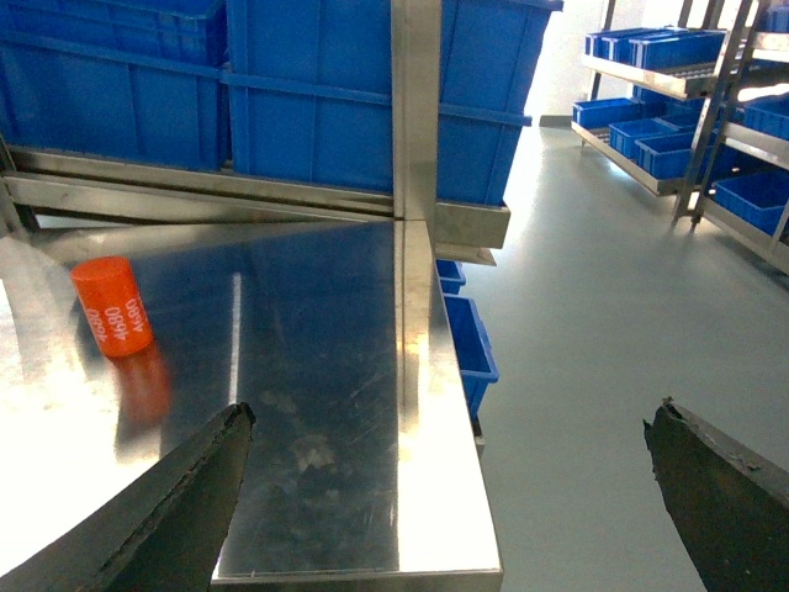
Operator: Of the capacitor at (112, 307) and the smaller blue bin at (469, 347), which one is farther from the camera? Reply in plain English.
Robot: The smaller blue bin, I'd say.
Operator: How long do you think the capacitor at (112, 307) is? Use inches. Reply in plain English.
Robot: I'd say 4 inches.
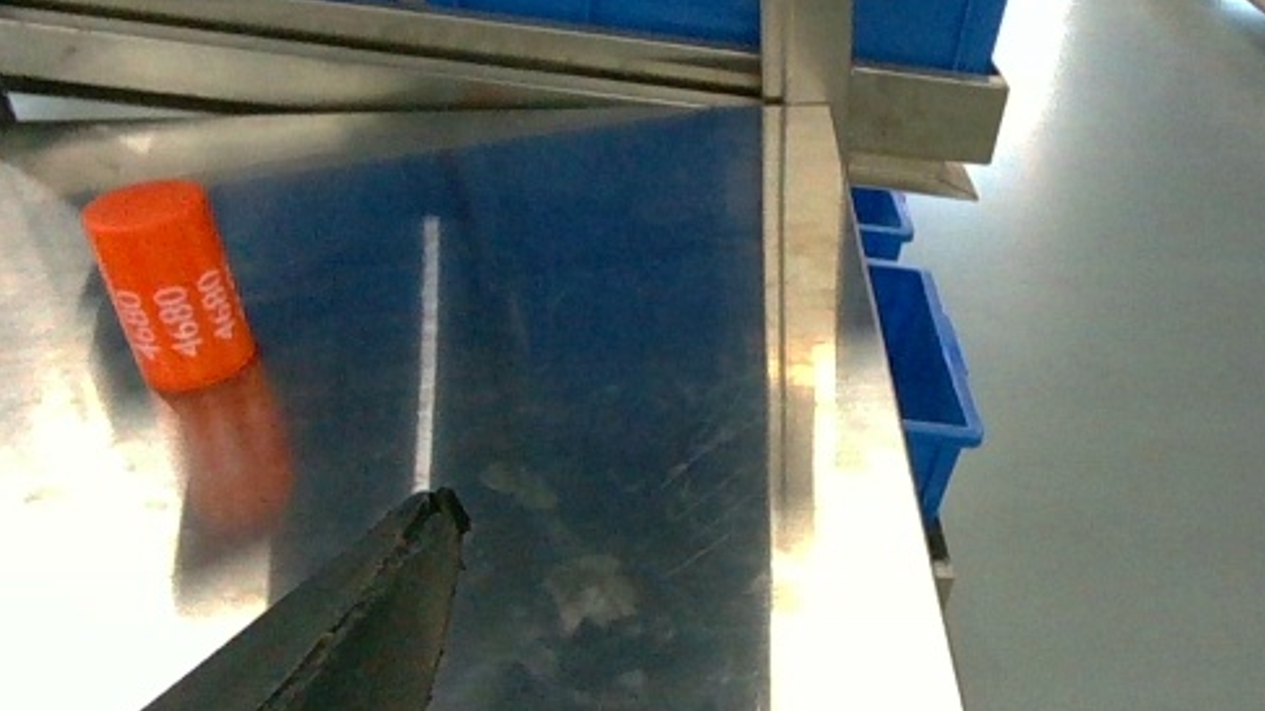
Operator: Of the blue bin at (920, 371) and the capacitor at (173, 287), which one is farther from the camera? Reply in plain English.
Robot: The blue bin, I'd say.
